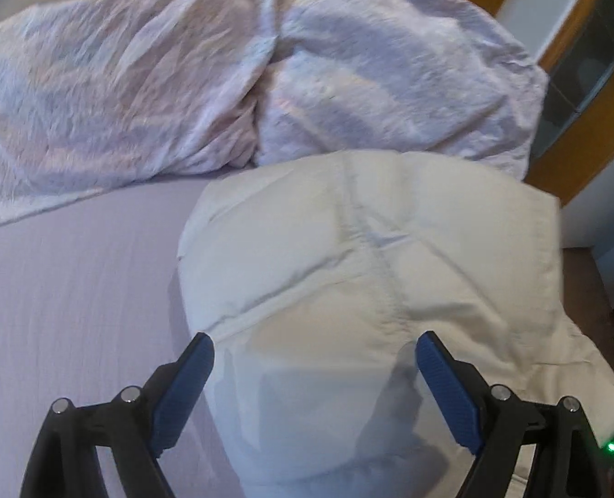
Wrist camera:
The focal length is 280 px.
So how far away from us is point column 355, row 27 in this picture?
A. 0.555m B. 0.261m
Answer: B
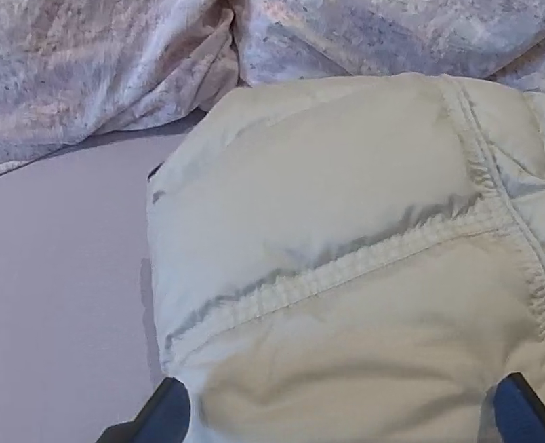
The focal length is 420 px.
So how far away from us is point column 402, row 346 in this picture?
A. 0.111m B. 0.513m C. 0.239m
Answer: A
